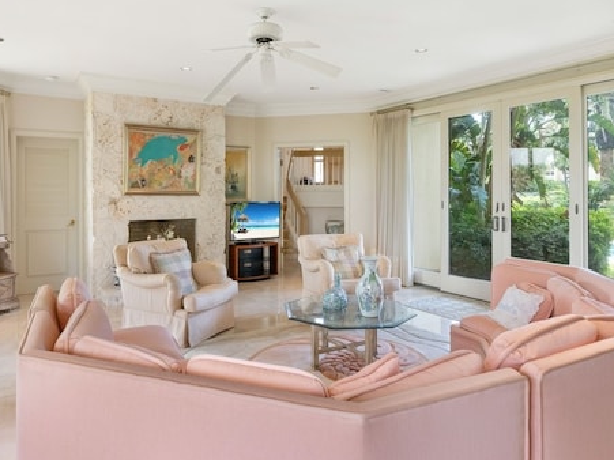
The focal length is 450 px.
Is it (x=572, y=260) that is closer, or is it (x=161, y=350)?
(x=161, y=350)

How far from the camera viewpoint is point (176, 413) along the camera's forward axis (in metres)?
1.35

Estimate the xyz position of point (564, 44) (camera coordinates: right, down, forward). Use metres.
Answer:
(2.41, -1.75, 4.27)

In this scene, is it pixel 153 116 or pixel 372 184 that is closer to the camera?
pixel 153 116

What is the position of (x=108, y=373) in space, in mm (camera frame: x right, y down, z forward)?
(-634, 454, 1453)

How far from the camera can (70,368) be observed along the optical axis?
1.51m

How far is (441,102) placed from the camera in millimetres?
5975

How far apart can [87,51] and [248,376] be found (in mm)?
4133

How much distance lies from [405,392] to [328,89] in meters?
5.33

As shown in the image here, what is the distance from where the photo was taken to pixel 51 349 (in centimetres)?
174

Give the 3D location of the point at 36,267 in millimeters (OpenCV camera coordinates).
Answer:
(-3582, 488, 5900)

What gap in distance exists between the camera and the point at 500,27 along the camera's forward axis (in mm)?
3837

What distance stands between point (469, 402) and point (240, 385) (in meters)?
0.65

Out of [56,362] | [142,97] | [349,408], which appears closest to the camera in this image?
[349,408]

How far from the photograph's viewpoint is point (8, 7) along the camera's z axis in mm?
3218

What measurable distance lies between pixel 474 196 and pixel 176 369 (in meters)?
5.01

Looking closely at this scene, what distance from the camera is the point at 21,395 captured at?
1603mm

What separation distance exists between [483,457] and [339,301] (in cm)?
214

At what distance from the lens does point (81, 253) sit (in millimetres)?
6144

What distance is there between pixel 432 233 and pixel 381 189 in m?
0.95

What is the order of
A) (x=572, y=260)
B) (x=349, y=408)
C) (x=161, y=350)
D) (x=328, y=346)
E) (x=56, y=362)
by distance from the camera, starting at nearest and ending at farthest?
(x=349, y=408) < (x=56, y=362) < (x=161, y=350) < (x=328, y=346) < (x=572, y=260)

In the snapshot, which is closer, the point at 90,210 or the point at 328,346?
the point at 328,346

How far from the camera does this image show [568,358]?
62.9 inches
